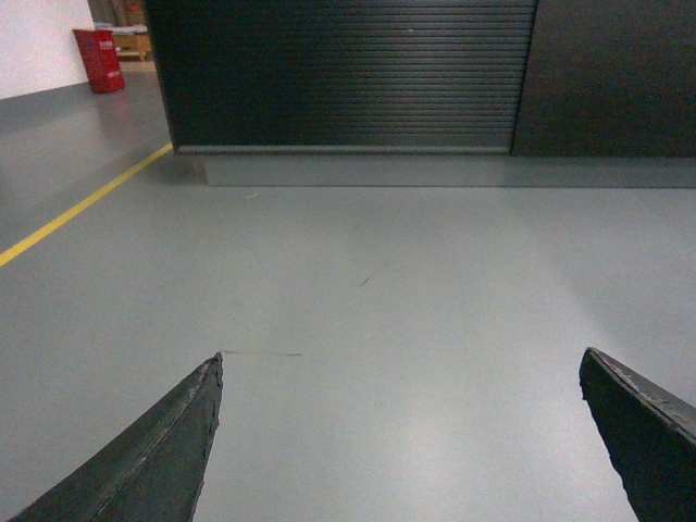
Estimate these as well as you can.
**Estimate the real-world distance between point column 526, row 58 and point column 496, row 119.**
roughly 22 cm

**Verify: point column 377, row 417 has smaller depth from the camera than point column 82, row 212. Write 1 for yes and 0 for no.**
1

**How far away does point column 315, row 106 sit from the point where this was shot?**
roughly 161 cm

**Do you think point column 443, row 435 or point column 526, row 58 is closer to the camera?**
point column 443, row 435

